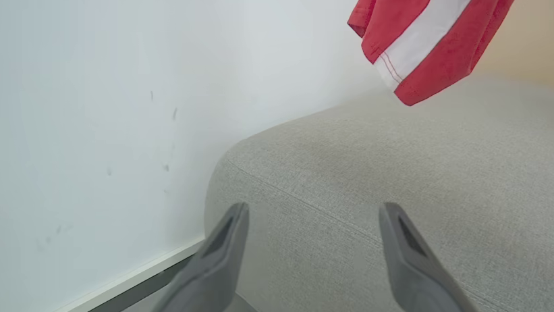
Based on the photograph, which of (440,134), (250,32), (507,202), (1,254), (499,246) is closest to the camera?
(499,246)

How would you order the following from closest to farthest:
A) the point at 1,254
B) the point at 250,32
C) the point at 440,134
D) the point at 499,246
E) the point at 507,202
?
the point at 499,246 < the point at 507,202 < the point at 1,254 < the point at 440,134 < the point at 250,32

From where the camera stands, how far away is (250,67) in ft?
2.246

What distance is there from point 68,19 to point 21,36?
0.059m

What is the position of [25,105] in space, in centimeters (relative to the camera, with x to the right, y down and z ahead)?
(-31.8, -6.3, 44.8)

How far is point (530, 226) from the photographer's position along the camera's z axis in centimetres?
32.8

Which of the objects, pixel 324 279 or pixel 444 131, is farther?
pixel 444 131

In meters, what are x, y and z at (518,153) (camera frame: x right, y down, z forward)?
(0.391, -0.007, 0.485)

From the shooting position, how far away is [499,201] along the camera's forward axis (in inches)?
14.47

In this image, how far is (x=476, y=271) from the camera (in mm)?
293

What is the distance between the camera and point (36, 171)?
1.551 feet

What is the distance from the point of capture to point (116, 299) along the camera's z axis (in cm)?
60.0

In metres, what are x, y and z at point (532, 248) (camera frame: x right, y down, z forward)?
(0.268, 0.095, 0.299)

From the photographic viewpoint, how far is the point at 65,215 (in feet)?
1.677

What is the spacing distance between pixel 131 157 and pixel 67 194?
0.351 feet

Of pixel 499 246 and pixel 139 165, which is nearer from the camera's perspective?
pixel 499 246

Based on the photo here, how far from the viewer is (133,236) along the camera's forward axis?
602 mm

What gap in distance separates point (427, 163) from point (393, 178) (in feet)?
0.253

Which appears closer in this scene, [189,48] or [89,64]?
[89,64]

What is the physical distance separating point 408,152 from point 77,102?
18.94 inches

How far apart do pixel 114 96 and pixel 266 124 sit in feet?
1.065

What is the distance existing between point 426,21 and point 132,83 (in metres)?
0.425

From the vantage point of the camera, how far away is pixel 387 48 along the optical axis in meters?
0.336
